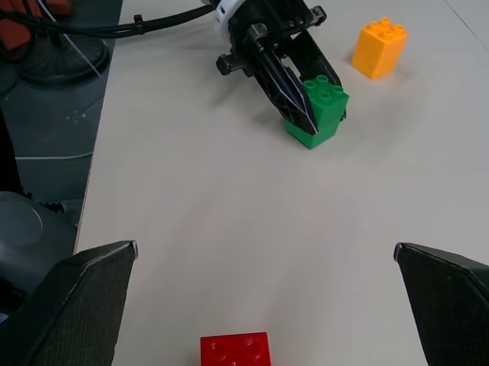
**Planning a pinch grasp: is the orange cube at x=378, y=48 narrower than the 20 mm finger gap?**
No.

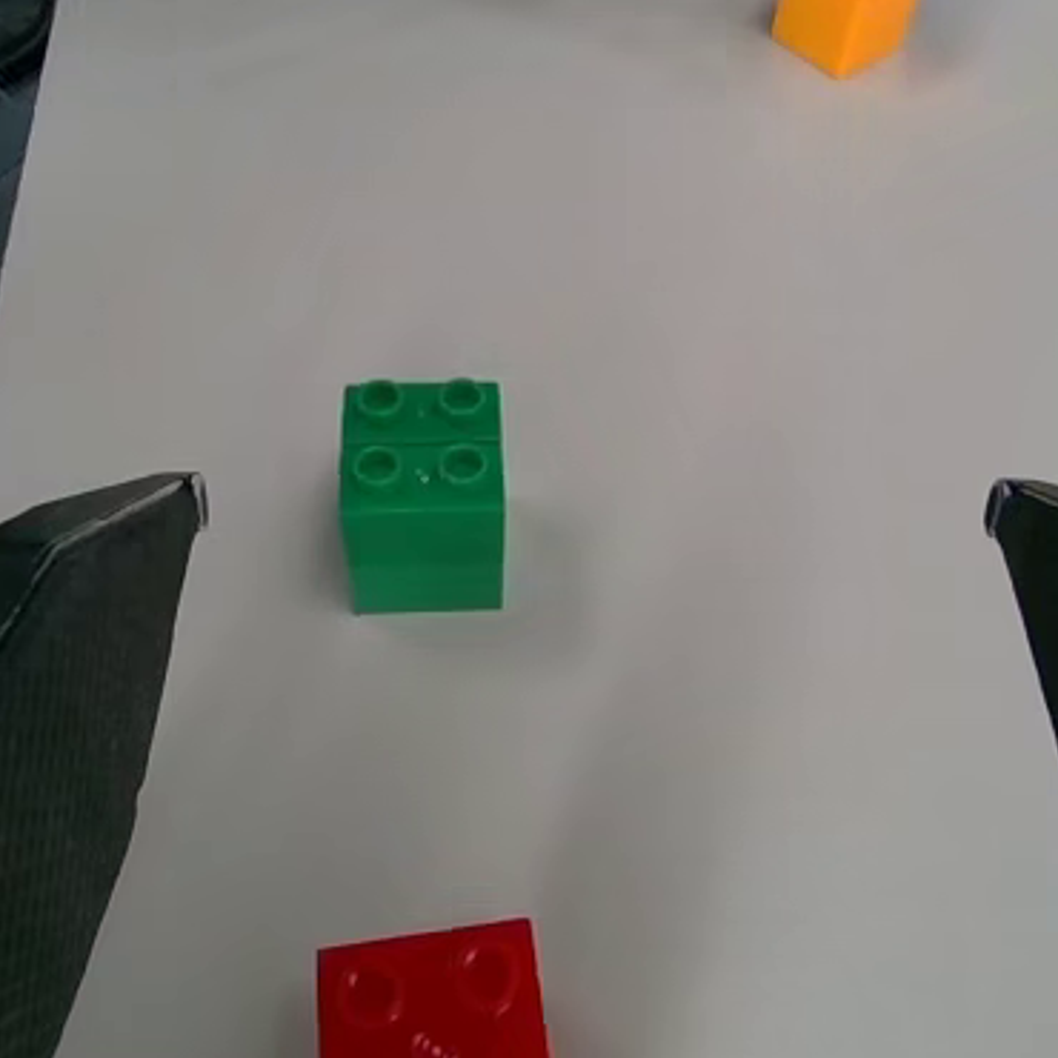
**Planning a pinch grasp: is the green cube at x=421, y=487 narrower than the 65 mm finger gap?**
Yes.

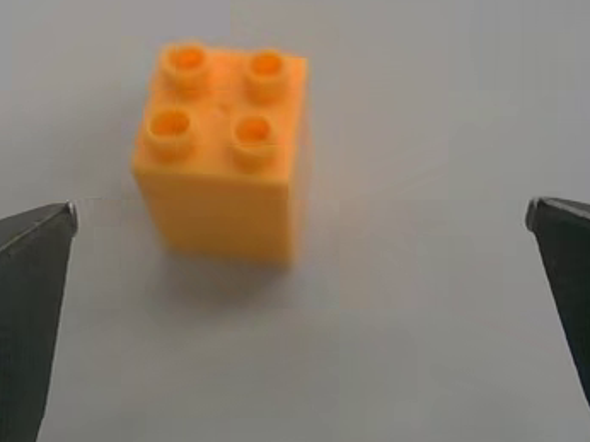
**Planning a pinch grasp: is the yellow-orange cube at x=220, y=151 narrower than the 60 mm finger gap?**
Yes.

